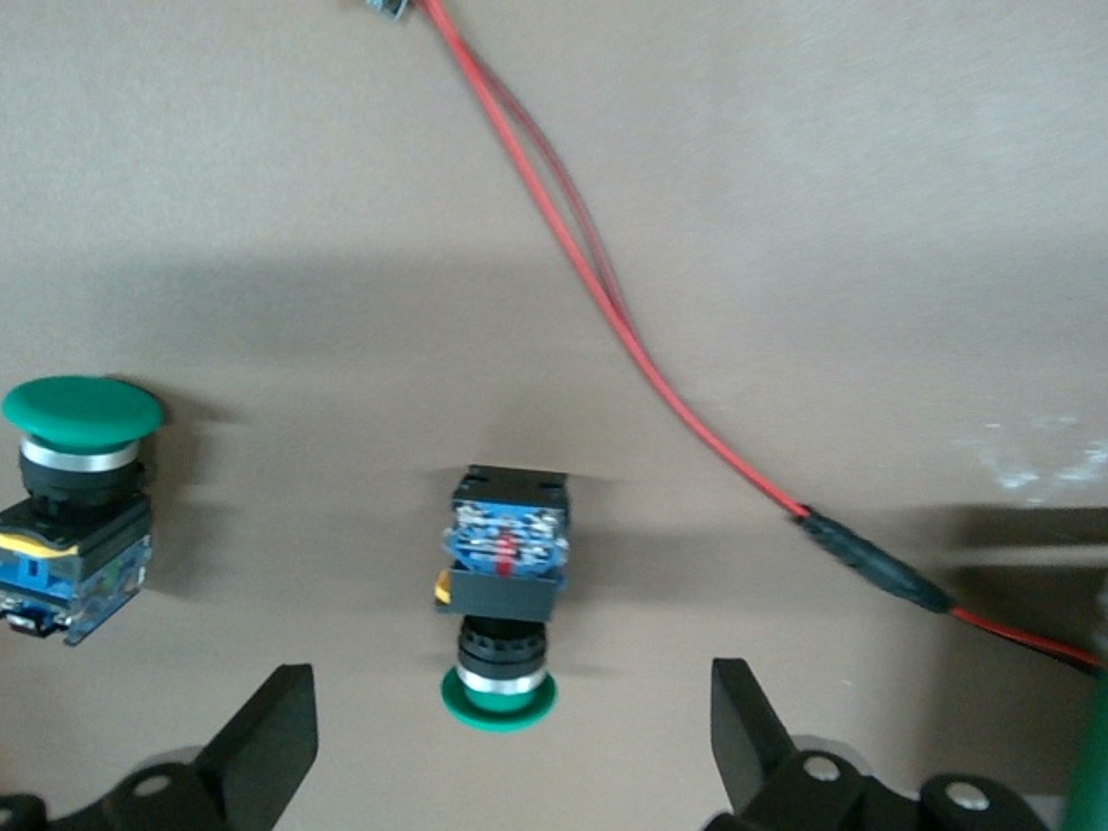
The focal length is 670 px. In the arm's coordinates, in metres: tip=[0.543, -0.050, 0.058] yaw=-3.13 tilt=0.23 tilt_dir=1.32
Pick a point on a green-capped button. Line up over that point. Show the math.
Green-capped button: at (82, 414)
Spot straight below the gripper: (532, 589)
Error right in the picture ≈ -0.131 m
Error up in the picture ≈ 0.055 m
Picture right, in the arm's axes = (cos(yaw), sin(yaw)) = (cos(-3.13), sin(-3.13)) = (-1.000, -0.012)
Picture up, in the arm's axes = (-sin(yaw), cos(yaw)) = (0.012, -1.000)
Move = error right × picture right + error up × picture up = -0.131 × (-1.000, -0.012) + 0.055 × (0.012, -1.000) = (0.132, -0.053) m
Target = tip + move = (0.543, -0.050) + (0.132, -0.053) = (0.675, -0.103) m
Length of the move = √(0.132² + (-0.053)²) = 0.142 m
Lined up already (within 0.02 m)? 0.142 ≥ 0.02, so no
